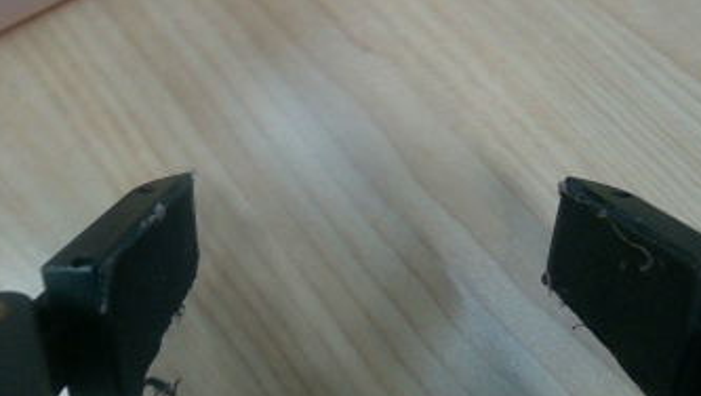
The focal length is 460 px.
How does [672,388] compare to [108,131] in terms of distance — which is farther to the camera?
[108,131]

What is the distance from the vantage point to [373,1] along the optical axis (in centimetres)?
14.7

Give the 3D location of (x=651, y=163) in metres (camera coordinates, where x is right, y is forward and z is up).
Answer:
(0.097, 0.151, 0.011)

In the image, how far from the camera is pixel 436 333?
0.394 feet

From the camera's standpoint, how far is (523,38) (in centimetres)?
15.5

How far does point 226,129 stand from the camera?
12.4 cm

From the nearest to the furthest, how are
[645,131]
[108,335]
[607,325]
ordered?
[108,335] → [607,325] → [645,131]

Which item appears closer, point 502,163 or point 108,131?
point 108,131

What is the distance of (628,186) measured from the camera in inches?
5.78

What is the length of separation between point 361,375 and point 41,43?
0.123m

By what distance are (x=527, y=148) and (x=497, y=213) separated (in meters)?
0.025

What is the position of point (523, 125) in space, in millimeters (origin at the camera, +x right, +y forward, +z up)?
(54, 145, 23)

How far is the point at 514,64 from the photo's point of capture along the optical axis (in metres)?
0.151

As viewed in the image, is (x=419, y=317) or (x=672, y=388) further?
(x=419, y=317)

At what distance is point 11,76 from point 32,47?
1.0 centimetres

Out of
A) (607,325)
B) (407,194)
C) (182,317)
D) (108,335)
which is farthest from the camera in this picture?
(407,194)

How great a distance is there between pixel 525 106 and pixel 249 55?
87mm

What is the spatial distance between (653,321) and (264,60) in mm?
111

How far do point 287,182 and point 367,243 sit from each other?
0.027 m

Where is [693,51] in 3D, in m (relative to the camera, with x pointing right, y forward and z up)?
(0.125, 0.171, 0.054)

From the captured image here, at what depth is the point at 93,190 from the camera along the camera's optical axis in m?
0.112

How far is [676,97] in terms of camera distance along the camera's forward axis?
162mm

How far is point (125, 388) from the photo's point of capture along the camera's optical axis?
0.067 metres
